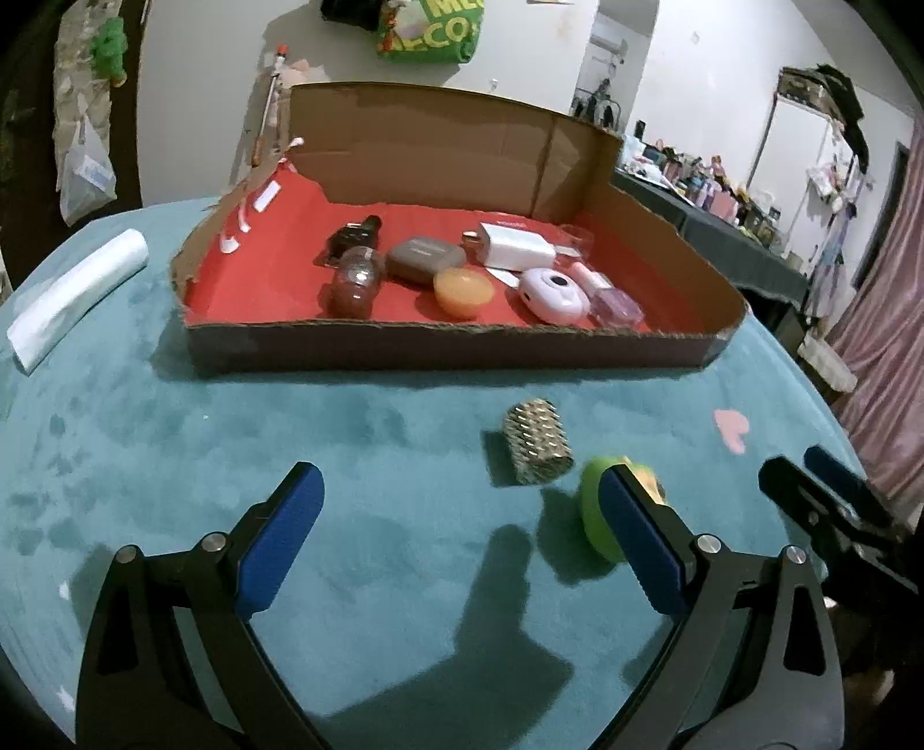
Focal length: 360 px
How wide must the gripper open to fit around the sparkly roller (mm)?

24mm

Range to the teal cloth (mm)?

106mm

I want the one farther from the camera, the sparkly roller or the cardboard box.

the cardboard box

